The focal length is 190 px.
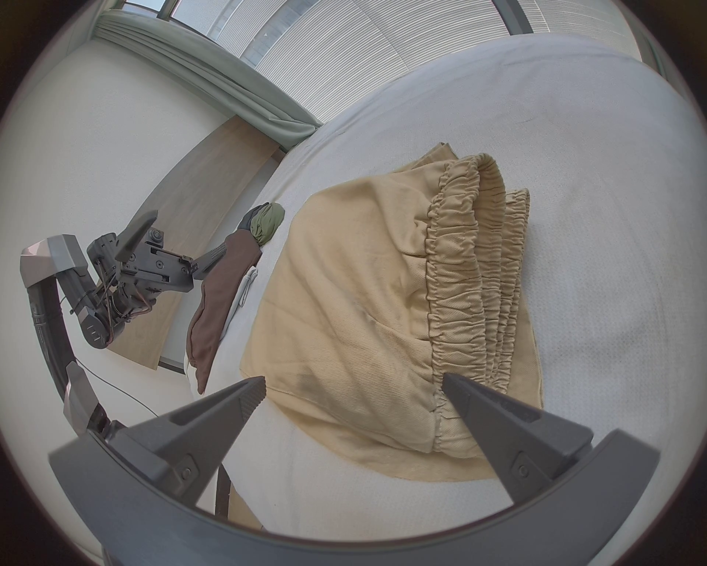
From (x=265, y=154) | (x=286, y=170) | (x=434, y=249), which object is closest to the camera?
(x=434, y=249)

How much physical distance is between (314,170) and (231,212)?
71.7cm

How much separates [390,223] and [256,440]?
25.6 centimetres

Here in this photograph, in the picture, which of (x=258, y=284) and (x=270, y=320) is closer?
(x=270, y=320)

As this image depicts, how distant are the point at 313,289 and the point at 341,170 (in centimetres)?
28.8

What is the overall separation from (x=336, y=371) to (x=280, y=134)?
137.8 centimetres

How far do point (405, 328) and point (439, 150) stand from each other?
0.538 ft

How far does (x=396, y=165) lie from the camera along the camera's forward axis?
21.5 centimetres

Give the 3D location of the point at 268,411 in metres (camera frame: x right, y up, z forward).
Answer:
(-0.089, -0.137, 0.171)

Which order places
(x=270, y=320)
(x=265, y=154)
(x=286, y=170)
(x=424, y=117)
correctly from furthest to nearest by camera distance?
(x=265, y=154) → (x=286, y=170) → (x=424, y=117) → (x=270, y=320)

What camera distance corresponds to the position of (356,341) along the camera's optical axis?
97 millimetres

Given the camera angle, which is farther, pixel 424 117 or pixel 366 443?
pixel 424 117

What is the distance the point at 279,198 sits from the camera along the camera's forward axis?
0.555 meters

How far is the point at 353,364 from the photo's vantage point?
0.306 feet

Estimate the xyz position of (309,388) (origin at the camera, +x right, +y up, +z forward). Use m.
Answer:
(-0.024, -0.061, 0.102)

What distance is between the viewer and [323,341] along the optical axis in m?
0.106

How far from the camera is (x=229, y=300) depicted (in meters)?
0.372

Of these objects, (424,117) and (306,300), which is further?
(424,117)

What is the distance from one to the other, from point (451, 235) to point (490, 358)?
0.067 meters

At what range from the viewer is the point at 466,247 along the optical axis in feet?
0.276

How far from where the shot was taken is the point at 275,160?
1105mm

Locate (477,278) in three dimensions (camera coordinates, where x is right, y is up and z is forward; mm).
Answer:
(63, 3, 86)

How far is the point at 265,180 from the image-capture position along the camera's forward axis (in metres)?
1.047
